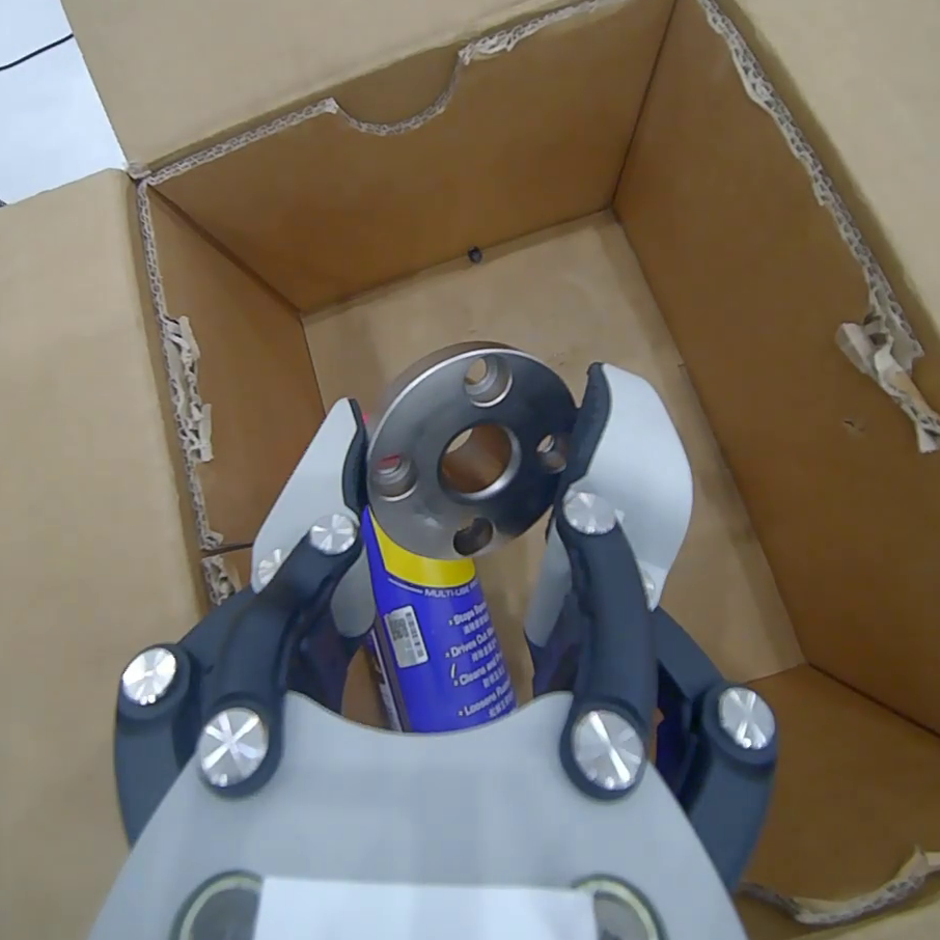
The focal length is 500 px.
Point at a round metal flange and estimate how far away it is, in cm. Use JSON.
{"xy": [457, 419], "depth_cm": 11.6}
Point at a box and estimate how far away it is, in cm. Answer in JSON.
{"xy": [803, 175], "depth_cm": 15.5}
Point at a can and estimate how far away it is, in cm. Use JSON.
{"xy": [439, 666], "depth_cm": 22.5}
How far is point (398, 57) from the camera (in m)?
0.177
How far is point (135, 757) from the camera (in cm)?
6.3
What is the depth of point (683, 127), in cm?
21.0
